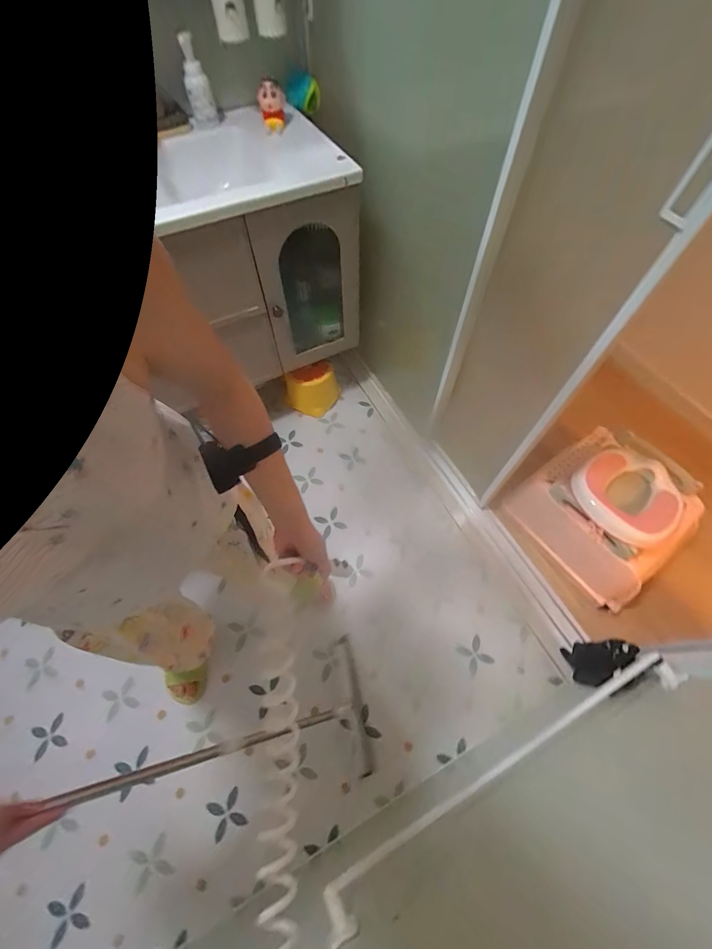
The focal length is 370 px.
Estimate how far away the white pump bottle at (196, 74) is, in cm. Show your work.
Edges: (185, 30), (208, 126)
Physical size: about 25.3 cm
Size in the image = sqrt((208 - 185)^2 + (126 - 30)^2) = 99 px
Depth = focal length * physical size / size in the image = 370 * 25.3 / 99 = 94.6 cm
